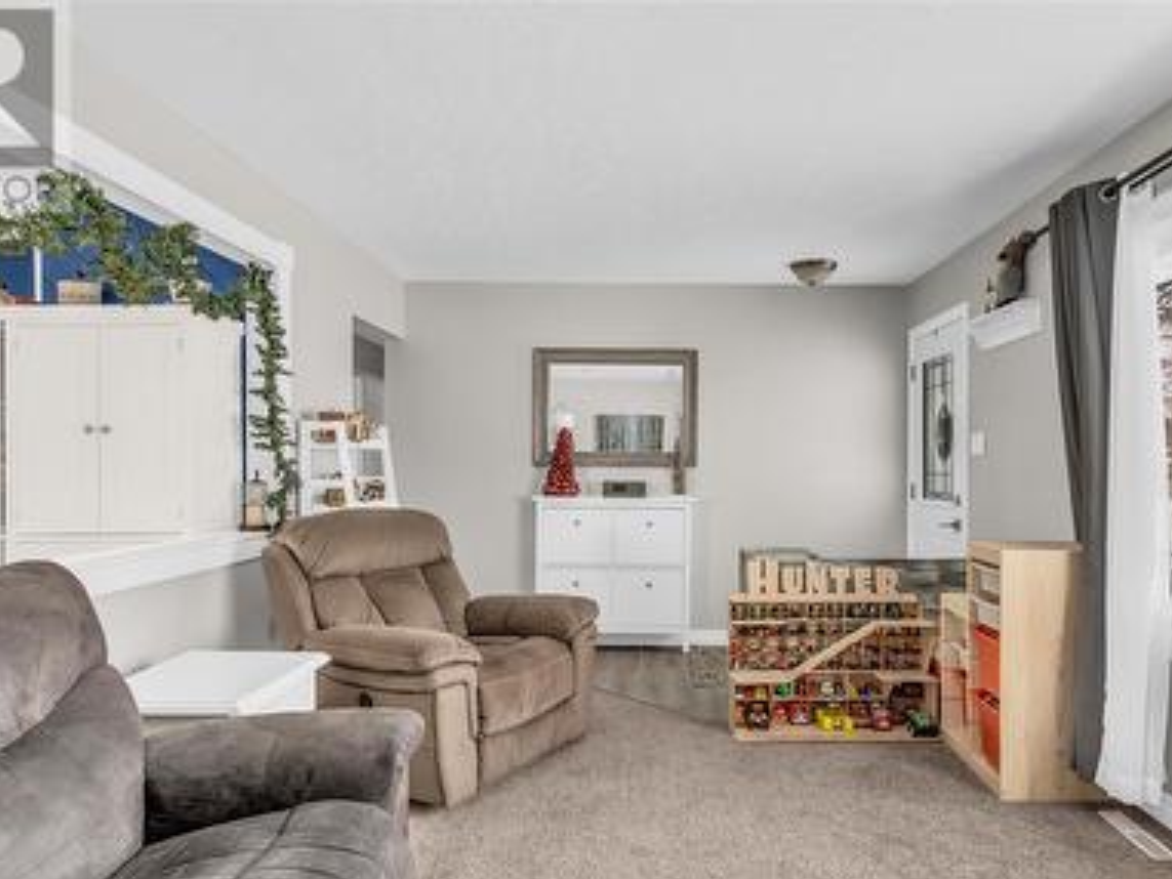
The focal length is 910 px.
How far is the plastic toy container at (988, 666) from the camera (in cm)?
345.7
